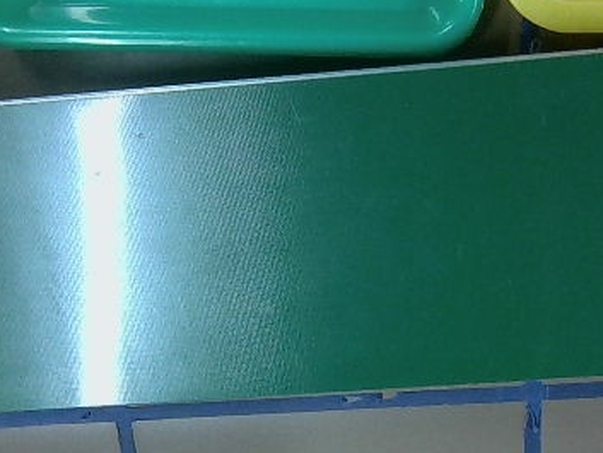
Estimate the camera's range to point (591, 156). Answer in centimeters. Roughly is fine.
around 34 cm
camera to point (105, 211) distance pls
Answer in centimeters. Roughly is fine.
around 37 cm
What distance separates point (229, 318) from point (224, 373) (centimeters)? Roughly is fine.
around 3 cm
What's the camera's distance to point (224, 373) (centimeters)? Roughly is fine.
around 39 cm
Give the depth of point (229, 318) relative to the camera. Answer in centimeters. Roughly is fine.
around 38 cm
